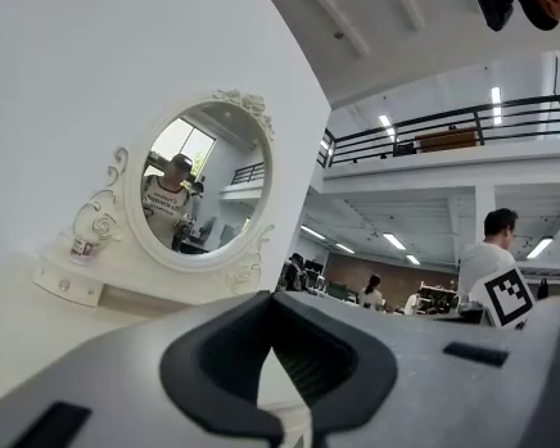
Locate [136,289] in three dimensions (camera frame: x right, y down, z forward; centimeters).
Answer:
(-36.4, 17.9, 42.4)

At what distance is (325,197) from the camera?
3765 millimetres

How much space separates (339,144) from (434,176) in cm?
219.7

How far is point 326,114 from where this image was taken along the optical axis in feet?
3.517

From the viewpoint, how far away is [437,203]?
2.855m

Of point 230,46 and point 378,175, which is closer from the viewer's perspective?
point 230,46

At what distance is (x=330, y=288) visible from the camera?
593.2cm

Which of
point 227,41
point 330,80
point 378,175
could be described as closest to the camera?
point 227,41

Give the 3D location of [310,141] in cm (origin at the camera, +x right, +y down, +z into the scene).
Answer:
(16.4, -43.6, 96.6)

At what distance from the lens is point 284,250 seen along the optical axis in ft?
2.946

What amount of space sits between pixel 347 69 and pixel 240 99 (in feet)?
16.440

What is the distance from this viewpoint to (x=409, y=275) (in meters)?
5.697

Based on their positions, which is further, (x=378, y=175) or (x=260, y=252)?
(x=378, y=175)

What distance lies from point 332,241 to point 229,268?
16.623 feet

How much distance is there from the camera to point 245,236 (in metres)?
0.731

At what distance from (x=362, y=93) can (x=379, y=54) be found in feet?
3.603

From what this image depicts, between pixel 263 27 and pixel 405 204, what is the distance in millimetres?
3585

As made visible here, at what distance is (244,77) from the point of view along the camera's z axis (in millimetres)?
654

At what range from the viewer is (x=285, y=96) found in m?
0.815

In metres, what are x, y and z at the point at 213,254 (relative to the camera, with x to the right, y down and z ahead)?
(-0.233, 0.112, 0.666)

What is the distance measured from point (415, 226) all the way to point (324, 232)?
2356mm

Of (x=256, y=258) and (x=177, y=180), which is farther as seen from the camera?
(x=256, y=258)

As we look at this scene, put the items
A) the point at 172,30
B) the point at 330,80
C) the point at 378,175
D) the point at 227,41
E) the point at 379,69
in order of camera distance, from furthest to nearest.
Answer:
the point at 330,80, the point at 379,69, the point at 378,175, the point at 227,41, the point at 172,30
